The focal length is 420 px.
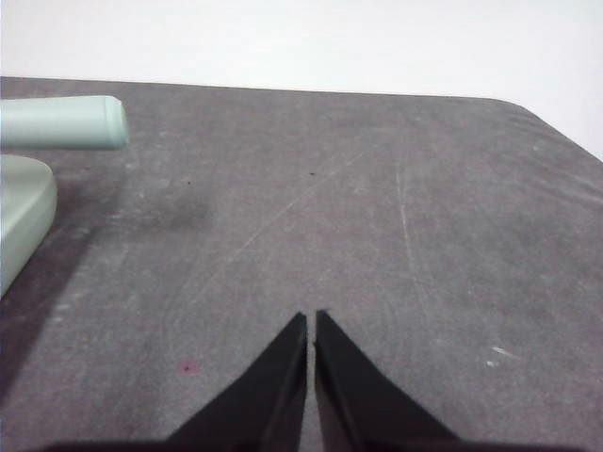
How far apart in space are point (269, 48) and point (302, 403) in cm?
63.2

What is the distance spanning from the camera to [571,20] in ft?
2.155

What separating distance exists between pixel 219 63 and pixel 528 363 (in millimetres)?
588

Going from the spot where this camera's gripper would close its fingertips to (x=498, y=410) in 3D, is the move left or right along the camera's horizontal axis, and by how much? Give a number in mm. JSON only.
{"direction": "right", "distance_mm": 104}

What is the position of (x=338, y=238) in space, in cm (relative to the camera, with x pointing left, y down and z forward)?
(-2.5, 1.2, 35.8)

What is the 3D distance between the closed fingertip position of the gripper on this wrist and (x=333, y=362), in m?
0.033

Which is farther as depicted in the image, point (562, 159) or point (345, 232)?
point (562, 159)

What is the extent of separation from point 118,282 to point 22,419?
0.339 feet

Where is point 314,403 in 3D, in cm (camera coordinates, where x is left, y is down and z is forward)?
(-0.3, 9.7, 23.1)

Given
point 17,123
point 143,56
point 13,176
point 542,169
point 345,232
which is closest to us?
point 17,123

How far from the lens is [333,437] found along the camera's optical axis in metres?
0.094

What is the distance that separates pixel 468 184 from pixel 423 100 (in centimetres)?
29.7

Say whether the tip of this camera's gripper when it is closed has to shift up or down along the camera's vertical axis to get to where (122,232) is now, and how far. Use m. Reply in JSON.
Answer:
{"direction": "up", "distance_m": 0.024}

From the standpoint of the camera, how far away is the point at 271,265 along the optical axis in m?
0.324

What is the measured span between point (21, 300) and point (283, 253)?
178 millimetres

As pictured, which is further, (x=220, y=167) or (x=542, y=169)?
(x=542, y=169)

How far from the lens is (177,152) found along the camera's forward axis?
473mm

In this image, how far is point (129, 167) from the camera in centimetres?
43.6

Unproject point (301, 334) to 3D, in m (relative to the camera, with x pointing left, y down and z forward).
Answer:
(0.002, 0.027, 0.105)

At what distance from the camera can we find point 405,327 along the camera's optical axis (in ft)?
0.923

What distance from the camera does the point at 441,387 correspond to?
0.246m

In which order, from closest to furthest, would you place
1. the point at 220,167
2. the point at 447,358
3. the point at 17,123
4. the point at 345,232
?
the point at 17,123
the point at 447,358
the point at 345,232
the point at 220,167

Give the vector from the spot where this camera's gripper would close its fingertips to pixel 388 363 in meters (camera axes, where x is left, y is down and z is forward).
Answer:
(-0.047, 0.054, 0.134)

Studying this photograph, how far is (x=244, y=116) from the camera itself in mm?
579

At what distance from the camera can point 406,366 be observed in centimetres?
25.5

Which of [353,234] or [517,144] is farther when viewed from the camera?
[517,144]

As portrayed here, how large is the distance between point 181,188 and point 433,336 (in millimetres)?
264
